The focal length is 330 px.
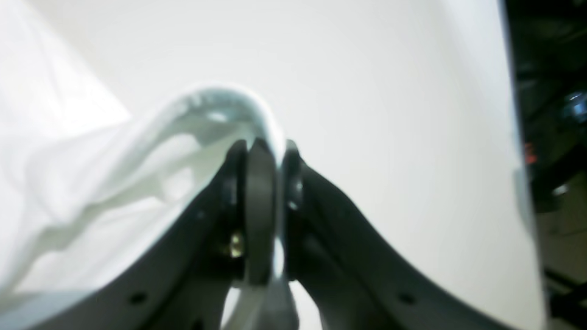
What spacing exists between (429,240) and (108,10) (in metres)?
0.290

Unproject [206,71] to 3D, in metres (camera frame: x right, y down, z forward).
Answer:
(-0.057, -0.061, 0.221)

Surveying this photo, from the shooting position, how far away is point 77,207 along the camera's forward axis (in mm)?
153

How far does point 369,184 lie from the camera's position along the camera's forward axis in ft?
0.888

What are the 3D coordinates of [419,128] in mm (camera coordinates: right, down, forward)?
(124, -35, 330)

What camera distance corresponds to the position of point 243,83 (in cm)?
23.4

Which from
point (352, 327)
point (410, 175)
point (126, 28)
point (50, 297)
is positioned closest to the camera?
point (352, 327)

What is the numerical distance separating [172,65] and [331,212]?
16.9cm

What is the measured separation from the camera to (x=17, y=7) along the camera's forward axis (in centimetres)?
17.3

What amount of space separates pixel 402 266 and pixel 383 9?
0.353 m

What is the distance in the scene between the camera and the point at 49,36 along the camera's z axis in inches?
6.97

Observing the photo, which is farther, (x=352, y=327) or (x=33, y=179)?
(x=33, y=179)

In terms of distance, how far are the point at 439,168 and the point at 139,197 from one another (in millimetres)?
272

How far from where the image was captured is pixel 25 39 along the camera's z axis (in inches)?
6.72

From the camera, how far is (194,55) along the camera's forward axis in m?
0.221

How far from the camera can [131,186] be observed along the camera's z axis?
0.166 meters

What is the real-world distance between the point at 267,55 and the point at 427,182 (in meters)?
0.184

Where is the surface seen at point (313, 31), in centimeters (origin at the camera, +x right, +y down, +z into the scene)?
(1.7, -11.3, 28.9)

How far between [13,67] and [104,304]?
16.8cm

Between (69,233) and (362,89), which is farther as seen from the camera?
(362,89)

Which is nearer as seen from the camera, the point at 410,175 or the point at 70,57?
the point at 70,57

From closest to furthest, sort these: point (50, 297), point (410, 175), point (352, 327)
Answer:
point (352, 327) → point (50, 297) → point (410, 175)

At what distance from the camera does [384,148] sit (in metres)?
0.293
